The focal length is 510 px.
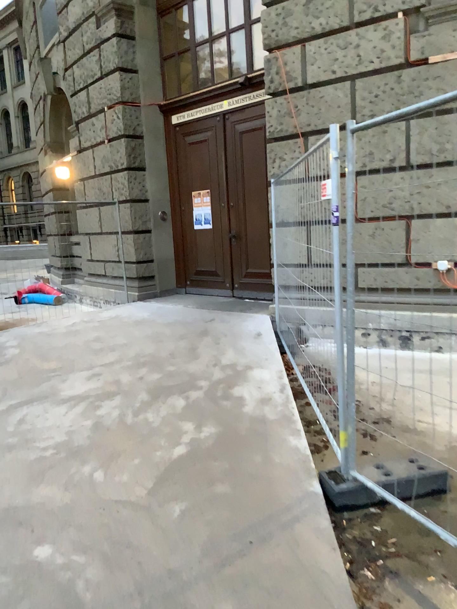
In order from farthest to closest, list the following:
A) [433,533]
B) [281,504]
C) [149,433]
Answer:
[149,433] > [281,504] > [433,533]

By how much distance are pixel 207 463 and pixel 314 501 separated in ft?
2.27

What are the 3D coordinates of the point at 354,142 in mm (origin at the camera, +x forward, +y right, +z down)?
(2455, 618, -754)

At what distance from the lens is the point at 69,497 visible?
2.71m

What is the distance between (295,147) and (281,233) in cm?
75

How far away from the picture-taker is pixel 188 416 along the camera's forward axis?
3.64 meters

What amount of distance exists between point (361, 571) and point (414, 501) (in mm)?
651

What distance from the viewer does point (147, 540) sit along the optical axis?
2.33 meters

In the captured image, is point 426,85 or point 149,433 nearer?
point 426,85

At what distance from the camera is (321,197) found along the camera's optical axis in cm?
302

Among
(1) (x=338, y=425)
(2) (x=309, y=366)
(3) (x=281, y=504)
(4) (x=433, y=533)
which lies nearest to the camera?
(4) (x=433, y=533)

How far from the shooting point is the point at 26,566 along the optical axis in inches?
85.9

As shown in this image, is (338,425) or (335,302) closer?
(335,302)

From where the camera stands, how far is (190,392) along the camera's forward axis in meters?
4.08

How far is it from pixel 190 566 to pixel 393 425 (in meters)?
1.99

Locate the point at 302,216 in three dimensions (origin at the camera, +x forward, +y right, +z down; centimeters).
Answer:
(344, 51, -55)

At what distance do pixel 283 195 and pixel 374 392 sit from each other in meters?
1.71

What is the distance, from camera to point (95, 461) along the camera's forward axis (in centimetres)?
308

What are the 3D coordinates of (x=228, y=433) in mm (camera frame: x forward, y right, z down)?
(3361, 7, 900)

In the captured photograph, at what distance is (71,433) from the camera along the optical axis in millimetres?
3482

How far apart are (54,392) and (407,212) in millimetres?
3247

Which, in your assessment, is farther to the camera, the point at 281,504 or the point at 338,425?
the point at 338,425

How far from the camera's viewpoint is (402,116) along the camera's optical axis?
84.3 inches
